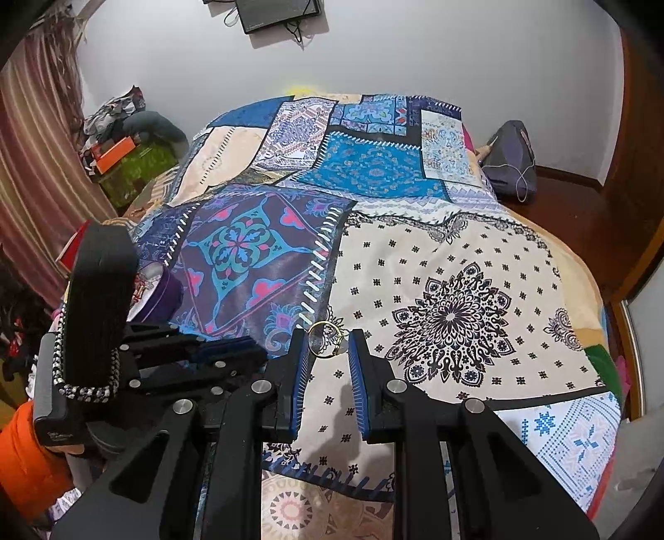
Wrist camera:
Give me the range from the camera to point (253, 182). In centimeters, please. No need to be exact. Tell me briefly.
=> 37 centimetres or so.
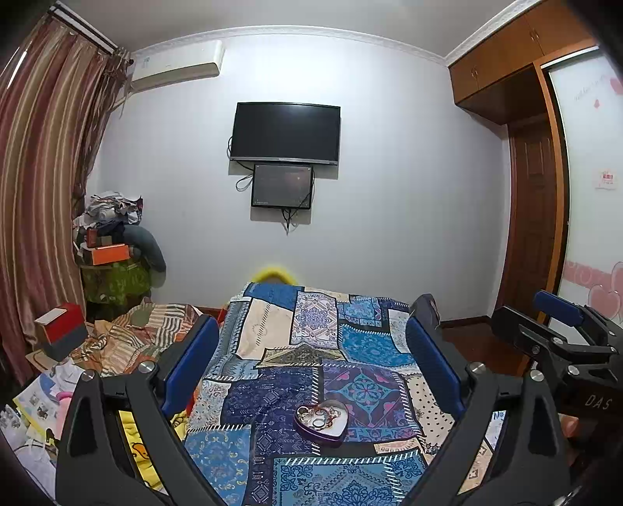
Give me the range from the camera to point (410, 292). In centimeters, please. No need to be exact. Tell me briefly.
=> 181 centimetres or so.
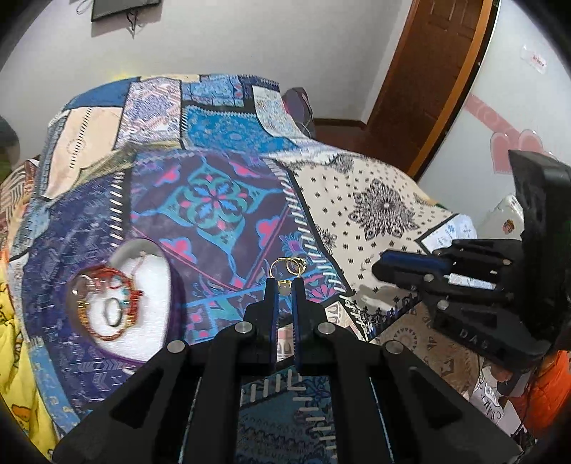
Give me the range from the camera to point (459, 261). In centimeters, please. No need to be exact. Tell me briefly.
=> 13 centimetres or so.
